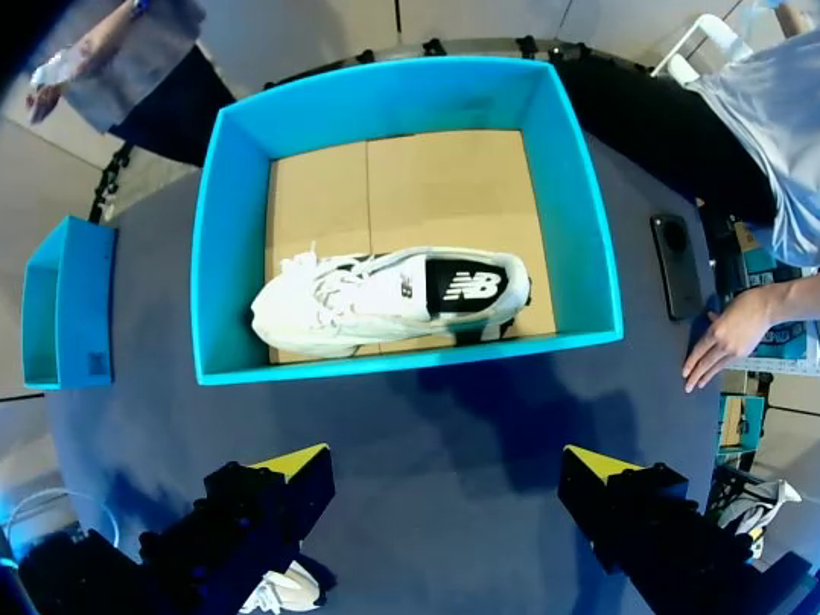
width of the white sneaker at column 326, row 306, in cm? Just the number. 7.5
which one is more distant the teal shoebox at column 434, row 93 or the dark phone dark phone
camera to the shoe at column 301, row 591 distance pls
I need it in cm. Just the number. 29.9
